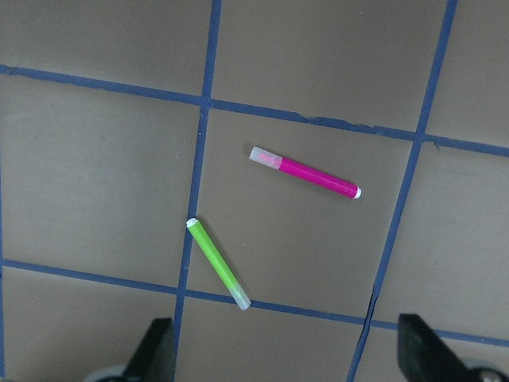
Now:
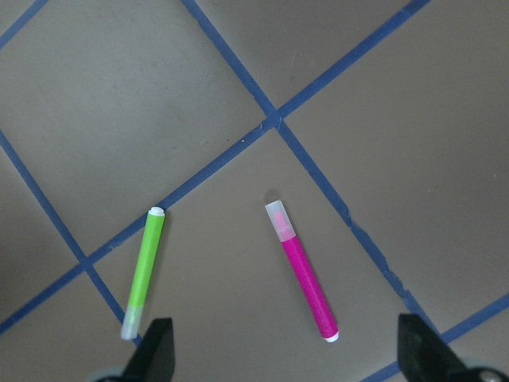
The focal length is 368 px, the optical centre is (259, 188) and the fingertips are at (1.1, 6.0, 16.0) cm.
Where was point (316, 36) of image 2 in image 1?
[182, 30]
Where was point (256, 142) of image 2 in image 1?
[208, 126]
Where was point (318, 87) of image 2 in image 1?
[213, 59]
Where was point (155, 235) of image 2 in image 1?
[204, 236]
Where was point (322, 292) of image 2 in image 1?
[329, 174]
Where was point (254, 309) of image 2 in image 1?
[301, 221]
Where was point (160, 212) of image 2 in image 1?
[194, 221]
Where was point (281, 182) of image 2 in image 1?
[246, 135]
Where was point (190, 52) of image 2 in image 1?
[117, 111]
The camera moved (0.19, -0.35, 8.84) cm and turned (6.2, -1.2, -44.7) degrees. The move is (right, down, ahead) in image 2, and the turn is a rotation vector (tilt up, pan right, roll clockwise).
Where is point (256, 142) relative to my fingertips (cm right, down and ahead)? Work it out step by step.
In image 1: (208, 126)
Lens distortion: small
Without the rotation = (208, 126) rotated by (-6.2, 1.2, 44.7) degrees = (259, 148)
Parallax in y = 148 - 142 = 6 px, too small to triangulate
Depth by eye ≈ 33.2 cm
Right of the camera = (x - centre x) × depth / focal length = (256 - 259) × 33.2 / 368 = -0.3 cm
Down from the camera = (y - centre y) × depth / focal length = (142 - 188) × 33.2 / 368 = -4.2 cm
From the fingertips = (right, down, depth) - fingertips = (-0.3, -4.2, 33.2) - (1.1, 6.0, 16.0) = (-1.4, -10.2, 17.2) cm
Between the fingers? no
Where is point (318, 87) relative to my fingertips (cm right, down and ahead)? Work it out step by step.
In image 1: (213, 59)
Lens distortion: small
Without the rotation = (213, 59) rotated by (-6.2, 1.2, 44.7) degrees = (308, 106)
Parallax in y = 106 - 87 = 19 px
Pixels from centre = 106 - 188 = -82 px
Depth = (focal length × move down - pixels from centre × move ahead) / parallax = (368 × (-0.35) - (-82) × 8.84) / 19 = (-128.8 - (-724.88)) / 19 = 596.08 / 19 = 31.4 cm
Right of the camera = (x - centre x) × depth / focal length = (318 - 259) × 31.4 / 368 = 5.0 cm
Down from the camera = (y - centre y) × depth / focal length = (87 - 188) × 31.4 / 368 = -8.6 cm
From the fingertips = (right, down, depth) - fingertips = (5.0, -8.6, 31.4) - (1.1, 6.0, 16.0) = (3.9, -14.6, 15.4) cm
Between the fingers? no
